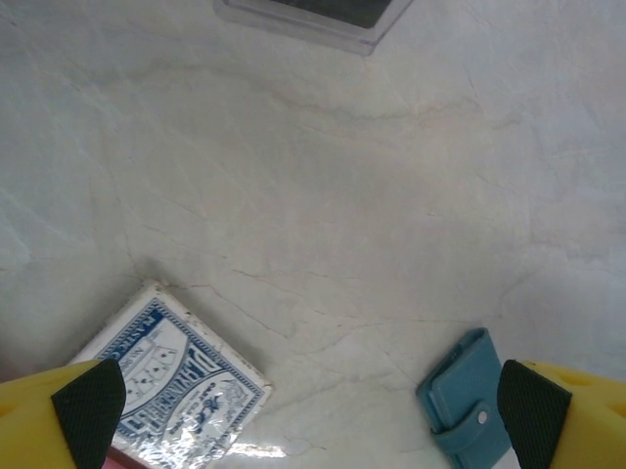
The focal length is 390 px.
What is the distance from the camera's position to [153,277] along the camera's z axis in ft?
0.64

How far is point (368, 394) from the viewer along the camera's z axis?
26.8 cm

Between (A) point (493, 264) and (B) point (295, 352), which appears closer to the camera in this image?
(B) point (295, 352)

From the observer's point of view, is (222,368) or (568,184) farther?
(568,184)

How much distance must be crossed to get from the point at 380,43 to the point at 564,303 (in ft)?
1.05

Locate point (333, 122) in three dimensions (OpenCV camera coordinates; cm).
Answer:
(1.6, -7.2, 24.5)

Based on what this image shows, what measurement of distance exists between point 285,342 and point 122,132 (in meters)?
0.15

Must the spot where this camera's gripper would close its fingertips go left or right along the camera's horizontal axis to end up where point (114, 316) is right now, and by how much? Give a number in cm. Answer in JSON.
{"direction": "left", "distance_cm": 8.8}

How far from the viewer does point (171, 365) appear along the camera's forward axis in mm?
183

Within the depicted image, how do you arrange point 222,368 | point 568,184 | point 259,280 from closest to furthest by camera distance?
point 222,368 < point 259,280 < point 568,184

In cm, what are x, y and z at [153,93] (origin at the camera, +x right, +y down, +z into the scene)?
(-7.8, -7.2, 19.2)

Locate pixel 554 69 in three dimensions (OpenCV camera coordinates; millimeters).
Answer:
(237, -160, 365)

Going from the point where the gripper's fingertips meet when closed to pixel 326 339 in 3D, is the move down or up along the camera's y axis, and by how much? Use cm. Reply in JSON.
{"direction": "down", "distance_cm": 3.2}

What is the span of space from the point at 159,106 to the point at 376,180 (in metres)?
0.14

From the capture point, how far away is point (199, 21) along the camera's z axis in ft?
0.66

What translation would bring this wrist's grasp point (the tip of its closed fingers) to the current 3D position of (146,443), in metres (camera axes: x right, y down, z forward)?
(-0.076, 0.062, 0.086)

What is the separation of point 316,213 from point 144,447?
15.3 centimetres

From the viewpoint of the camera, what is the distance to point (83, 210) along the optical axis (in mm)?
179

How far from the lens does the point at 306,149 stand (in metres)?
0.24

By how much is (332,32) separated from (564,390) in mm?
235

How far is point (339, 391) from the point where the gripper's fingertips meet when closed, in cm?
17.8

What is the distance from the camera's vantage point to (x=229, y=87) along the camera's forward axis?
0.21m

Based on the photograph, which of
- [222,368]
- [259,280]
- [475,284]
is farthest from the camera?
[475,284]

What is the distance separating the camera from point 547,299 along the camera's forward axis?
374mm

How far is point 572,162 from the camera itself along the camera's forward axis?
15.26 inches

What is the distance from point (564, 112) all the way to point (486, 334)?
0.24m
